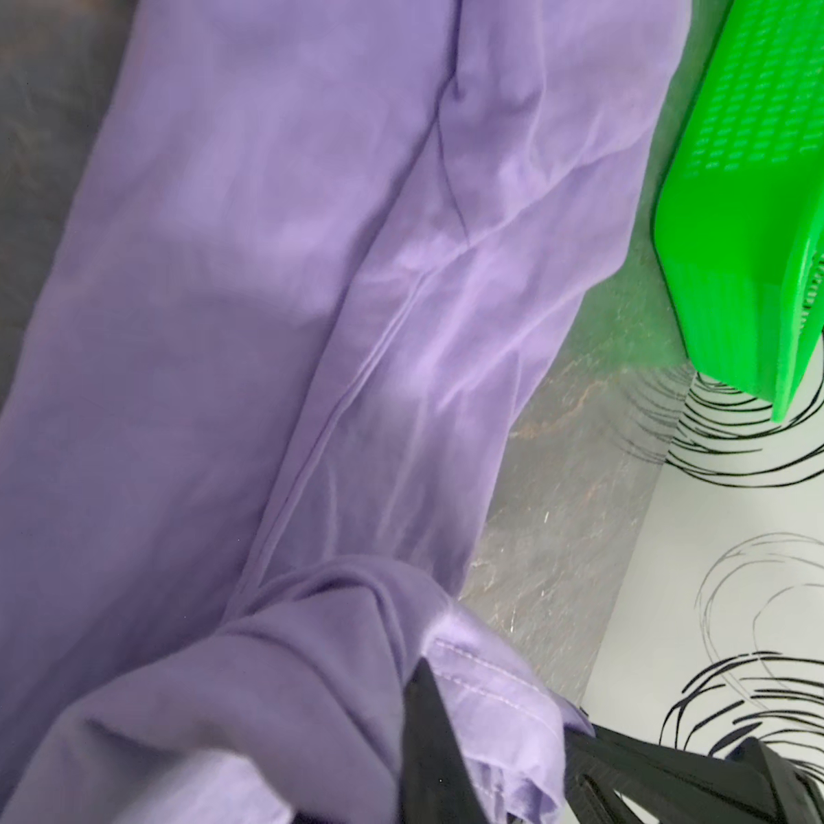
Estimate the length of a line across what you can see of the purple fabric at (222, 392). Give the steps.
True size ≈ 16.9 cm
Endpoints: (30, 324), (492, 489)
Apparent size = √((492 − 30)² + (489 − 324)²) = 491 px
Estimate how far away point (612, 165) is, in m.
0.179
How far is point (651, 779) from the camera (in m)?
0.175
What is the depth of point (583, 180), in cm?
17.3
